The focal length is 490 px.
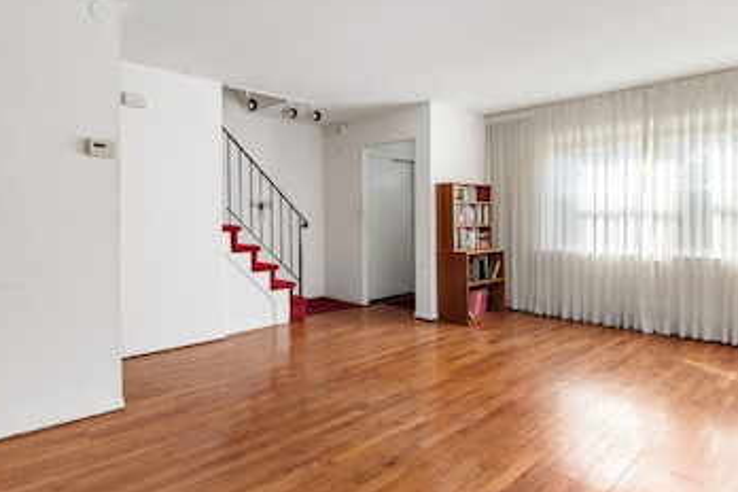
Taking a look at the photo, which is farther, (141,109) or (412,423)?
(141,109)

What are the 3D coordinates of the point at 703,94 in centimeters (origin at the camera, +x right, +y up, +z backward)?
(315, 147, -513)

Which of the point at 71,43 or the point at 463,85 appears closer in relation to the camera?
the point at 71,43

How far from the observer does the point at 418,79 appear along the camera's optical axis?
4965 millimetres

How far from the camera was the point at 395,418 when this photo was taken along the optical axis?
3.07m

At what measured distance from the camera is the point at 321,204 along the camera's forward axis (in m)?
7.30

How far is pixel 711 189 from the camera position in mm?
5121

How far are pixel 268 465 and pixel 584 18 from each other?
3.51m

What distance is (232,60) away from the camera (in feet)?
13.8

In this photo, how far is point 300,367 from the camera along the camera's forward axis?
13.2 ft

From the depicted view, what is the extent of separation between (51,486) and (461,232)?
491 centimetres

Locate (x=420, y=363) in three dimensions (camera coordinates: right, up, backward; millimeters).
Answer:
(387, -988, -4221)

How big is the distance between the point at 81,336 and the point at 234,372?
4.23 ft

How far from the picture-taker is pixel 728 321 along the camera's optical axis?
514cm

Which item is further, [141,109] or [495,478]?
[141,109]

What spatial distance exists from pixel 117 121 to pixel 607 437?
3.52 m

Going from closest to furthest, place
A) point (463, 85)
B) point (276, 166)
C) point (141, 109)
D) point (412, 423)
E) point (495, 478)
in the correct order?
1. point (495, 478)
2. point (412, 423)
3. point (141, 109)
4. point (463, 85)
5. point (276, 166)

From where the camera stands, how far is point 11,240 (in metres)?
2.61

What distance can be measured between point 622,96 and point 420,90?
216 centimetres

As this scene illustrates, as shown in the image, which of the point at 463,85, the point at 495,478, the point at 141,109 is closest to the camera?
the point at 495,478

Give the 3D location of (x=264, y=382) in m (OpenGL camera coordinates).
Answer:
(-0.83, -1.03, -3.65)

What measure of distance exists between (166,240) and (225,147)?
193 cm

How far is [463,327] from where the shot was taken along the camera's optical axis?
223 inches
